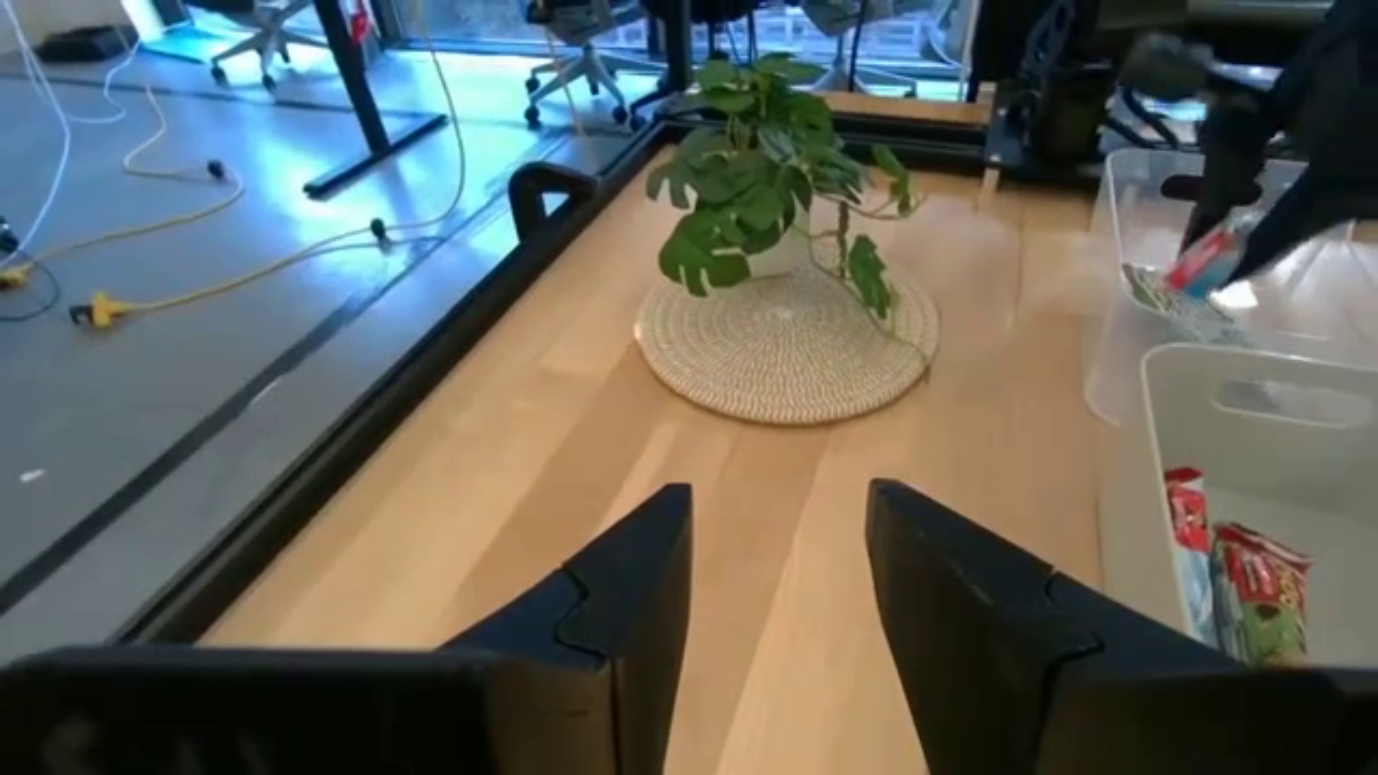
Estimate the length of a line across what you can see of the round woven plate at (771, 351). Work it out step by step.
True span ≈ 18.6 cm
Edges: (640, 344), (935, 344)
Span in pixels = 935 - 640 = 295 px
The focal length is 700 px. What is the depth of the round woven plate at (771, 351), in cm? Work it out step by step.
Distance = focal length * true span / span in pixels = 700 * 18.6 / 295 = 44.1 cm
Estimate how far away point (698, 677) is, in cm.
28.9
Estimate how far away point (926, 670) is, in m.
0.08
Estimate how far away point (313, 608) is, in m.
0.32
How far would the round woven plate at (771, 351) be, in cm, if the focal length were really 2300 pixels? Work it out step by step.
Distance = focal length * true span / span in pixels = 2300 * 18.6 / 295 = 145.0 cm
